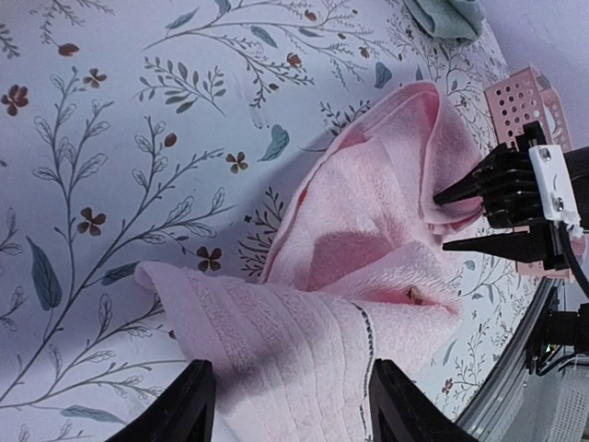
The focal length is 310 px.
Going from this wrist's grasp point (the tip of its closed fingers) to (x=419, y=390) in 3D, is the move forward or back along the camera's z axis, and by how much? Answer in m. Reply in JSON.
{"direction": "back", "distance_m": 0.024}

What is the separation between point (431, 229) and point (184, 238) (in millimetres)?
188

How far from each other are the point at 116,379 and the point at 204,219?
0.311 ft

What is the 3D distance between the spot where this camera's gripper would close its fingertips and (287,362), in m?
0.012

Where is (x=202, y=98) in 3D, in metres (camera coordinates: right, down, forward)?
(-0.050, -0.066, 0.162)

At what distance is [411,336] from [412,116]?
0.179m

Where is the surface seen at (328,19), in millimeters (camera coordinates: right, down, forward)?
(30, -160, 220)

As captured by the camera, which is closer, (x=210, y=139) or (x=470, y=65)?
(x=210, y=139)

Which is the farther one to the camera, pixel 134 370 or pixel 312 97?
pixel 312 97

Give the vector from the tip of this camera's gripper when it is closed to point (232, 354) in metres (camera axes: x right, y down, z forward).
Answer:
(-0.021, -0.004, 0.006)

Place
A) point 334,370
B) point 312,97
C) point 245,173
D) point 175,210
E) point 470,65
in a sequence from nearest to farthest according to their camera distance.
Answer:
point 334,370, point 175,210, point 245,173, point 312,97, point 470,65

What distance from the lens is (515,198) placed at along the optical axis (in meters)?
0.117

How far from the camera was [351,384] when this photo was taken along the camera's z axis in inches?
4.71

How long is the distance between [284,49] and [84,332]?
0.208m

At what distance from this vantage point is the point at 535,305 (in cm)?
40.2

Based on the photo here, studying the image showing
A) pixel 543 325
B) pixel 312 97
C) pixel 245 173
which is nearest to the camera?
pixel 245 173

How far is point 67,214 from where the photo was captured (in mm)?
122

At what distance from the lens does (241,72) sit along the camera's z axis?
176 millimetres

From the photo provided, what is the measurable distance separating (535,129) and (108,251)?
26.4 cm

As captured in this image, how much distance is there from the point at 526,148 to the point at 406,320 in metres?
0.140

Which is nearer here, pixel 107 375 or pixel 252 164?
pixel 107 375

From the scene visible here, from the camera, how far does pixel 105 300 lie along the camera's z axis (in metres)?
0.127

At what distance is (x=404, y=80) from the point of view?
25.9 centimetres

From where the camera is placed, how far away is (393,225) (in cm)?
20.7

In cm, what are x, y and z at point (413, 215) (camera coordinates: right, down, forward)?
(9.3, -0.1, 22.8)

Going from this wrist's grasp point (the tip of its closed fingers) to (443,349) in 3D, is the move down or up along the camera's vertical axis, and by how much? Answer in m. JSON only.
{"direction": "down", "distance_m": 0.070}

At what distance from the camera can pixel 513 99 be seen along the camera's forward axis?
0.325 metres
